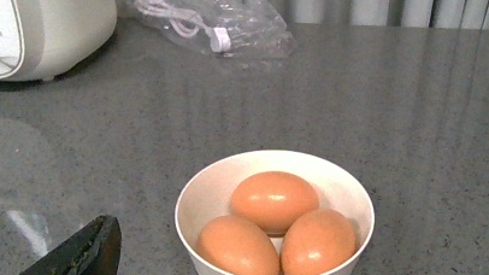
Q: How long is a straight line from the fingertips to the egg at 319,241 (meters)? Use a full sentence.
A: The Euclidean distance from the gripper fingertips to the egg at 319,241 is 0.170 meters.
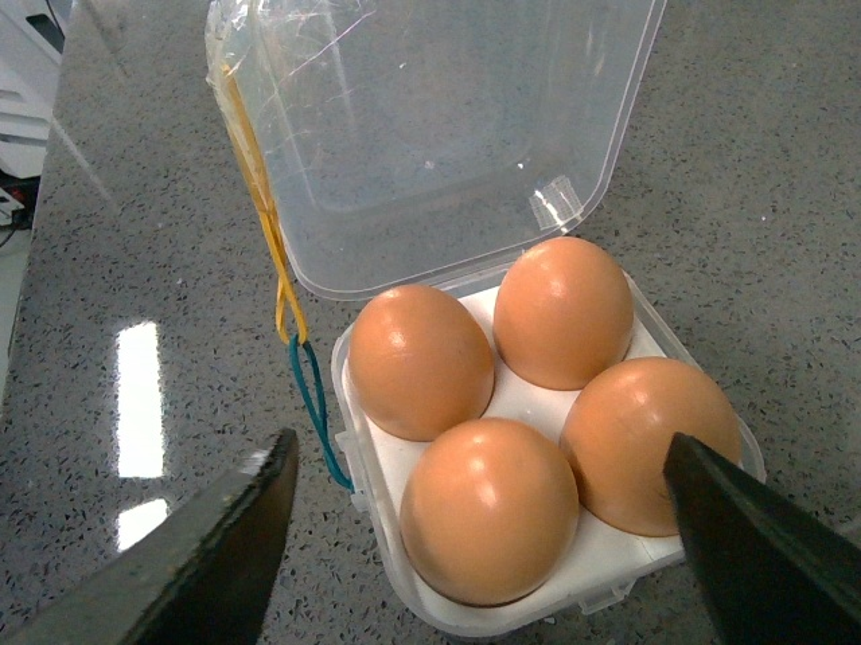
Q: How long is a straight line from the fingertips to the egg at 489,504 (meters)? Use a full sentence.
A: The Euclidean distance from the gripper fingertips to the egg at 489,504 is 0.019 meters.
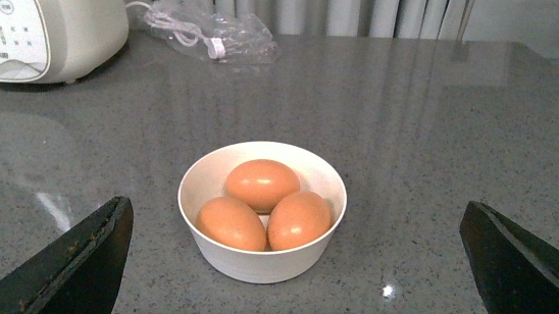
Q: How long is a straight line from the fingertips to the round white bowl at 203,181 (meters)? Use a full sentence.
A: The Euclidean distance from the gripper fingertips to the round white bowl at 203,181 is 0.224 meters.
